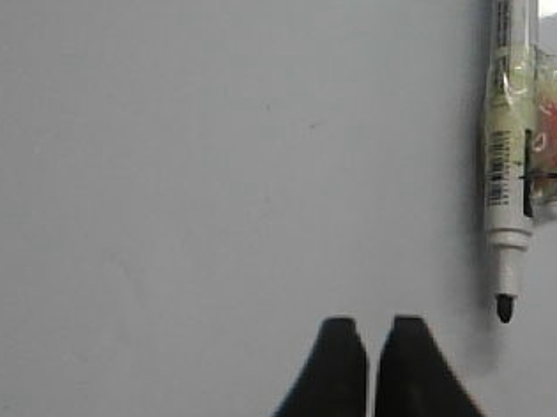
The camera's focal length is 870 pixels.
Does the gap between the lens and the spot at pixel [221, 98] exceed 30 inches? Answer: Nope.
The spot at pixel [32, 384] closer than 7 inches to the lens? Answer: Nope.
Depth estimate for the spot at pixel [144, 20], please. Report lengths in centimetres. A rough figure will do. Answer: Approximately 33 centimetres.
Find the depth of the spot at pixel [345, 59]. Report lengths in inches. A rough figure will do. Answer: Approximately 12 inches.
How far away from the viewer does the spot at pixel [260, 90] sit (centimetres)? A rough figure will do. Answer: Approximately 31 centimetres.
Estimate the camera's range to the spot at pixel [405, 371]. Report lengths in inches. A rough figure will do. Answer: Approximately 4 inches.
